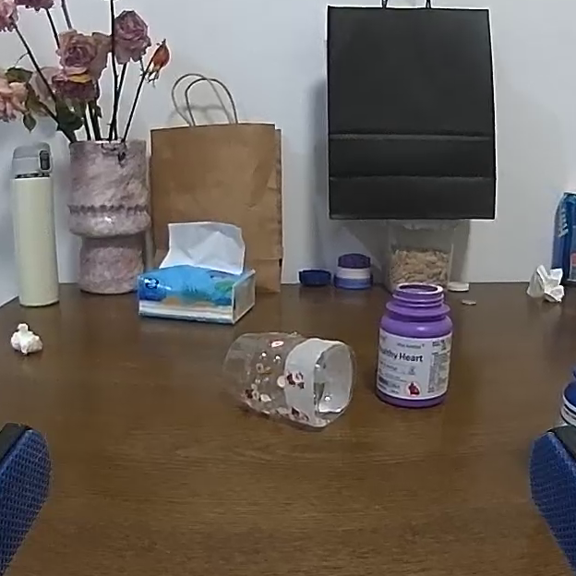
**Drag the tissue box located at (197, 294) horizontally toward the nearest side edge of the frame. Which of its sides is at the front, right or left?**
Left.

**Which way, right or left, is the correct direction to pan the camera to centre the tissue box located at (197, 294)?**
Left.

